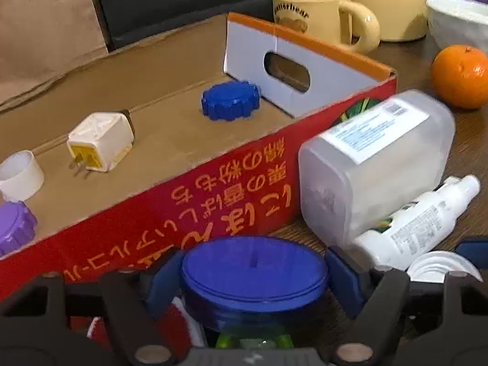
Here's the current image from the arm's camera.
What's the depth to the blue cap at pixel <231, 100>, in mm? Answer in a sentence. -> Relative to the camera, the blue cap at pixel <231, 100> sits at a depth of 297 mm.
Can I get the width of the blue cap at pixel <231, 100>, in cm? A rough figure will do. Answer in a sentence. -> The width across the blue cap at pixel <231, 100> works out to 5 cm.
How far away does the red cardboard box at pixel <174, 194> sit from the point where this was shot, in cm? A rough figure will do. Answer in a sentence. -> The red cardboard box at pixel <174, 194> lies at roughly 14 cm from the camera.
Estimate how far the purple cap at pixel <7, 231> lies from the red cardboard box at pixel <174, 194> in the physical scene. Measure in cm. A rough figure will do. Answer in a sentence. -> The purple cap at pixel <7, 231> lies at a distance from the red cardboard box at pixel <174, 194> of about 16 cm.
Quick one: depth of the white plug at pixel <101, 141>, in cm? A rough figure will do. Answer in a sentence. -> The white plug at pixel <101, 141> sits 25 cm from the camera.
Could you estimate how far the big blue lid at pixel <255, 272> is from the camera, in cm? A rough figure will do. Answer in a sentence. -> From where the picture was taken, the big blue lid at pixel <255, 272> is about 13 cm away.
